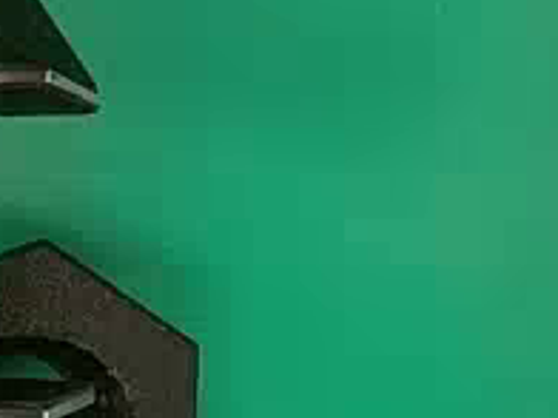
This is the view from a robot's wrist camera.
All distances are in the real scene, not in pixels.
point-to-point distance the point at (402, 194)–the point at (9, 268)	19 cm
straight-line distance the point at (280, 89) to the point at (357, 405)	14 cm
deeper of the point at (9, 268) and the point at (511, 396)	the point at (511, 396)
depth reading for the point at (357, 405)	25 cm
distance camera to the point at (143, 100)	24 cm
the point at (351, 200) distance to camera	28 cm
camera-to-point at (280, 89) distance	27 cm
